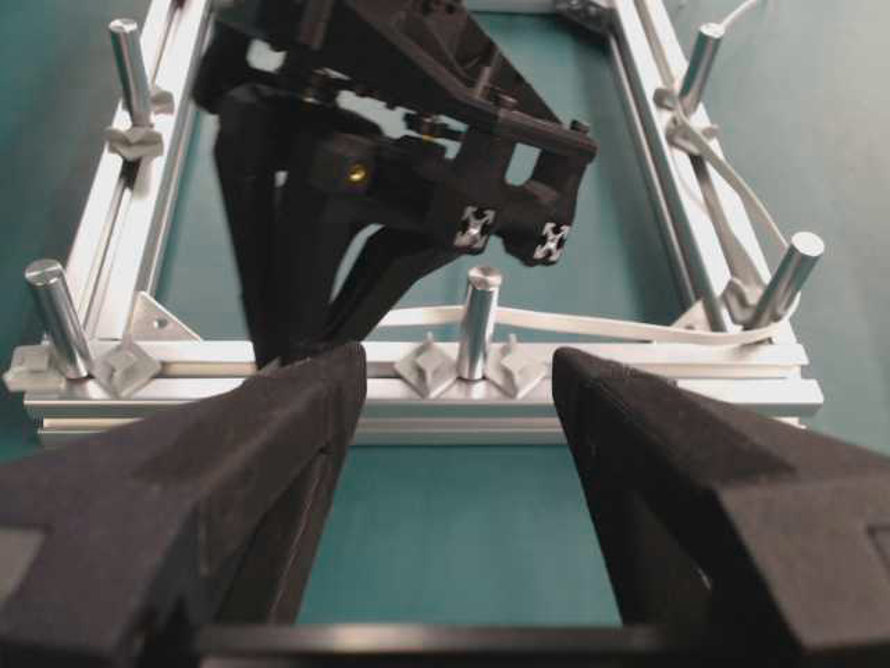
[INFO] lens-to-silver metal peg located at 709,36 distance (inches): 16.7
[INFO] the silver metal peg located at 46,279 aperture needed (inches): 0.5
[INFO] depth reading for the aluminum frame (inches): 15.1
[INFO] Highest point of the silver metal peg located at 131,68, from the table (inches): 3.4
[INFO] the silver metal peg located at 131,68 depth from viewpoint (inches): 15.9
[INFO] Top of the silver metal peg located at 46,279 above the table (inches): 3.2
